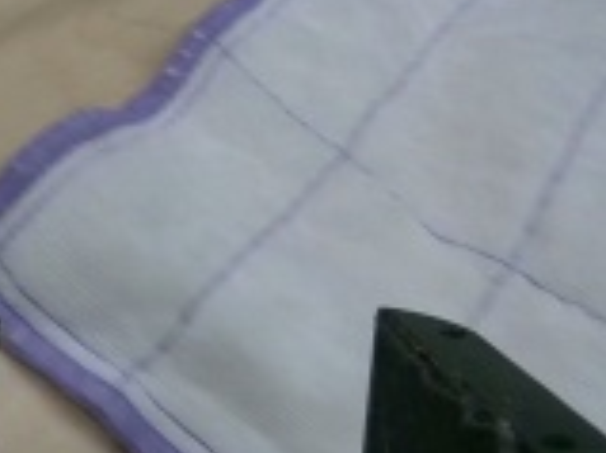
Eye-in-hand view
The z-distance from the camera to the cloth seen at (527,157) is 21.7 centimetres.
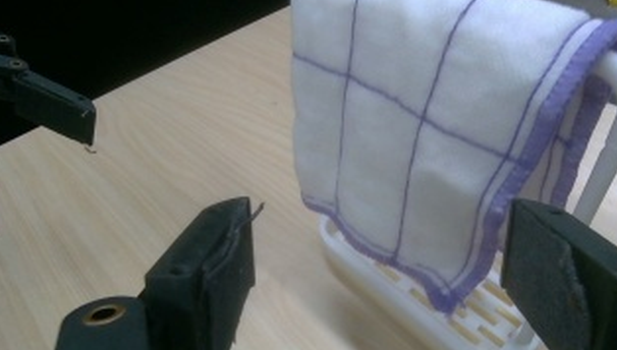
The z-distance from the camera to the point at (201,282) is 7.0 centimetres.
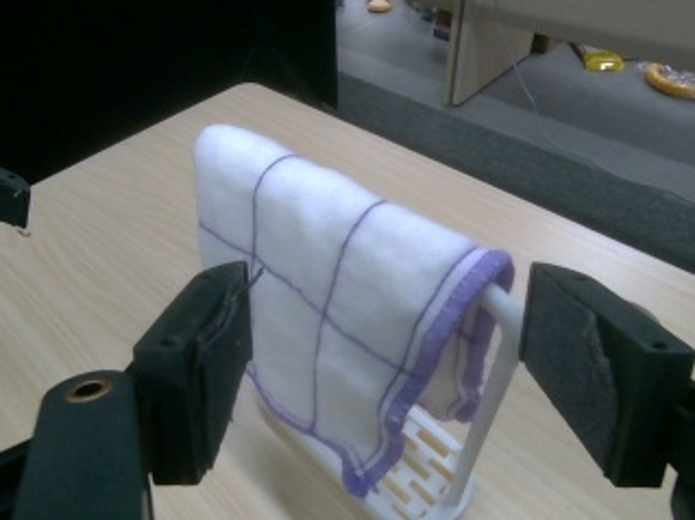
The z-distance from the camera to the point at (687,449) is 6.6 centimetres.
